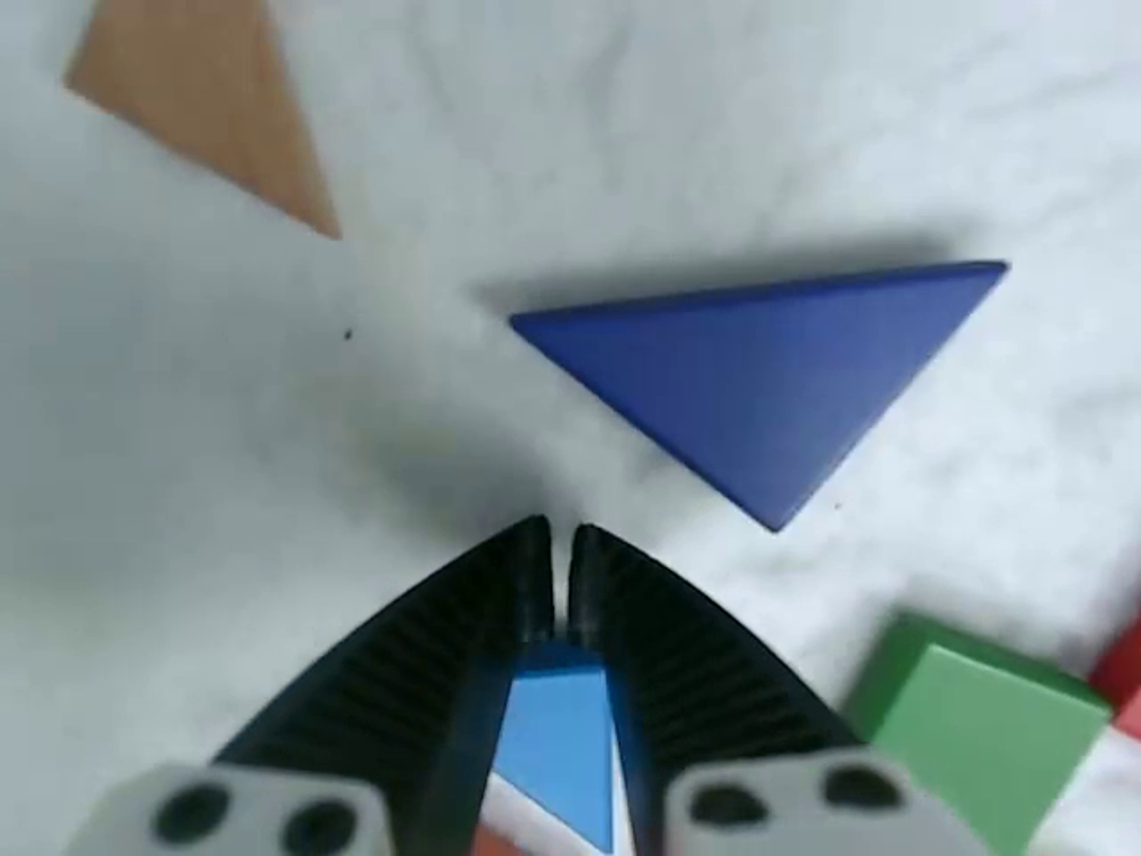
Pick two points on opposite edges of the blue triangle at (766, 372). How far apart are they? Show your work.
Actual size ≈ 3.6 cm
Edge pixels: (757, 283), (782, 528)
Size in the image = √((782 − 757)² + (528 − 283)²) = 246 px
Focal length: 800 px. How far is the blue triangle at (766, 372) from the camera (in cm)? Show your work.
Distance from the camera = focal length × actual size / size in the image = 800 × 3.6 / 246 = 11.7 cm
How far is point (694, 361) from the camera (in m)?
0.112
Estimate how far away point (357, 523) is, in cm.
11.8
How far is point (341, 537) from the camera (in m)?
0.119
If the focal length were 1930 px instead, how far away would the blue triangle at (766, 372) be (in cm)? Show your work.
Distance from the camera = focal length × actual size / size in the image = 1930 × 3.6 / 246 = 28.2 cm
